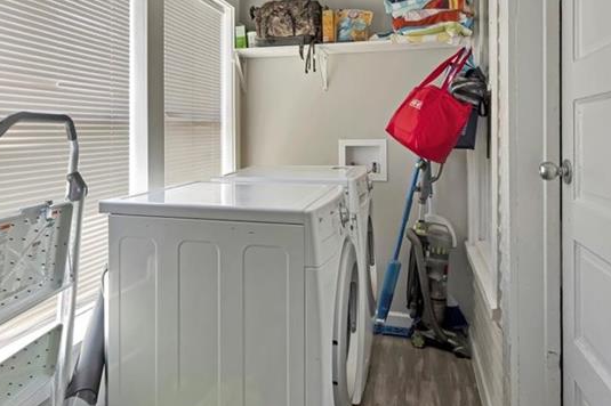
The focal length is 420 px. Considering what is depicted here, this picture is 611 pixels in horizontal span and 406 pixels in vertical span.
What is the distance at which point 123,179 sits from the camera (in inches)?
76.6

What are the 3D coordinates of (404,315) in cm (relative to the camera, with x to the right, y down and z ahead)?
(63, 71, 311)

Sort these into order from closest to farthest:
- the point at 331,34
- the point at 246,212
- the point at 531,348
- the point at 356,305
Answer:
1. the point at 246,212
2. the point at 531,348
3. the point at 356,305
4. the point at 331,34

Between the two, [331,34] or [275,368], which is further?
[331,34]

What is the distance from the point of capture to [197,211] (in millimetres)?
1317

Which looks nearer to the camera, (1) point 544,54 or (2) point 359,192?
(1) point 544,54

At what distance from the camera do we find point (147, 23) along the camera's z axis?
1.90 metres

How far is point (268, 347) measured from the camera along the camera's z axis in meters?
1.34

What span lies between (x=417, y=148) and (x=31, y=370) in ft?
6.23

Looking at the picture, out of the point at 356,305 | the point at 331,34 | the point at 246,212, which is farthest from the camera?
the point at 331,34

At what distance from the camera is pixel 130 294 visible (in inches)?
55.5

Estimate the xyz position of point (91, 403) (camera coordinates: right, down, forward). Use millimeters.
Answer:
(-713, 638, 1434)

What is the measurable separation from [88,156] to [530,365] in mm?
1772

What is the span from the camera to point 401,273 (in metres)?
3.08

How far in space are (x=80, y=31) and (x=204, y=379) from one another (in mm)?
1399

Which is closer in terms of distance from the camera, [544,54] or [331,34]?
[544,54]

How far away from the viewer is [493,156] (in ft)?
5.89

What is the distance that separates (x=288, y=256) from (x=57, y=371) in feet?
2.38

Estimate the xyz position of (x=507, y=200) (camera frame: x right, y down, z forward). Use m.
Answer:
(0.66, -0.03, 1.52)

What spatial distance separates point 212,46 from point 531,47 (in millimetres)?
2029

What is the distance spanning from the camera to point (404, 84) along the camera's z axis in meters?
2.87

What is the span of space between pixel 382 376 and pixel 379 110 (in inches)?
63.8

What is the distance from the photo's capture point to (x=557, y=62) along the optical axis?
1.37 m
